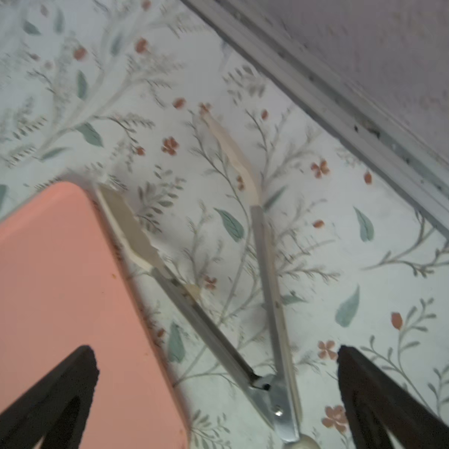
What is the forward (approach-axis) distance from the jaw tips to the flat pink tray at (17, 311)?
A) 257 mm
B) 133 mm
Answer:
B
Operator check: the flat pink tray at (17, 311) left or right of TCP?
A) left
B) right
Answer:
A
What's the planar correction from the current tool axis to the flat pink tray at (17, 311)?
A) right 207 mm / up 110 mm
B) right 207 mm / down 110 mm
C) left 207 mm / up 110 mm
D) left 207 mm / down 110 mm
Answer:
D
